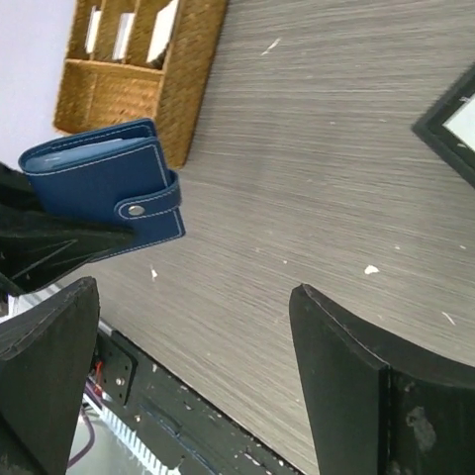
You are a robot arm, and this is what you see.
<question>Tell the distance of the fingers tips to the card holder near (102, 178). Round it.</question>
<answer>4 inches</answer>
